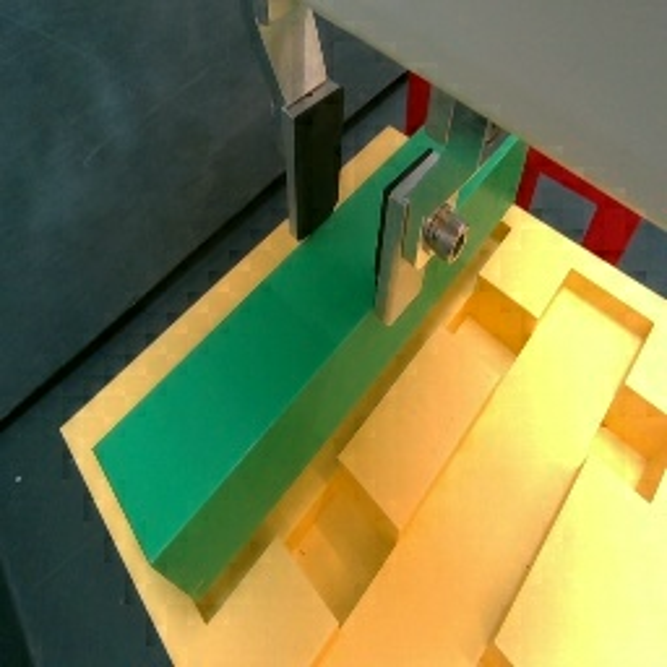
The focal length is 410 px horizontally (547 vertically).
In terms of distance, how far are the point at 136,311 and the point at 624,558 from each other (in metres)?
0.28

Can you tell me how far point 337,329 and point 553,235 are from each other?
147mm

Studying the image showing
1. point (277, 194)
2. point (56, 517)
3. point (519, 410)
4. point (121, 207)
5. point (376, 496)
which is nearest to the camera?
point (376, 496)

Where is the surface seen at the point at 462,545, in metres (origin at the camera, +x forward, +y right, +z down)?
(0.158, 0.053, 0.061)

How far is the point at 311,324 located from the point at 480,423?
0.297 ft

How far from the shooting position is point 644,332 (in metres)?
0.19

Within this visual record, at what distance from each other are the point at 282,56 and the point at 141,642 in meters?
0.20

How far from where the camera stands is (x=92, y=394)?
0.26 m

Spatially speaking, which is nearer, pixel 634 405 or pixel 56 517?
pixel 634 405

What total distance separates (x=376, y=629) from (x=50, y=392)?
23.0 centimetres

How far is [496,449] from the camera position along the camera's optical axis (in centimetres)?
17.4

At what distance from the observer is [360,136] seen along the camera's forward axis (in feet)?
1.17

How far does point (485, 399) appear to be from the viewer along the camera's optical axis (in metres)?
0.18

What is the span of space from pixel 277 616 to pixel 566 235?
0.882ft

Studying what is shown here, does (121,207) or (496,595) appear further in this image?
(121,207)

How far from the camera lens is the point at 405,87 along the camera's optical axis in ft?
1.27

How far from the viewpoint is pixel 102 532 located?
214mm

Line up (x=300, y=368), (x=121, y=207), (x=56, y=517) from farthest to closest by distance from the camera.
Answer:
(x=121, y=207), (x=56, y=517), (x=300, y=368)

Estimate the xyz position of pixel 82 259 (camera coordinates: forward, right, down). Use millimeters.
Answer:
(262, -157, -37)

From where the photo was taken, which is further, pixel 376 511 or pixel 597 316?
pixel 597 316

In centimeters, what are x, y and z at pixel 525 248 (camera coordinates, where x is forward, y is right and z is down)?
(21.2, 10.4, -3.4)

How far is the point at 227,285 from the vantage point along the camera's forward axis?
0.705 feet

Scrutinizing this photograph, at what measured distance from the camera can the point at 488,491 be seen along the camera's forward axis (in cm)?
16.6
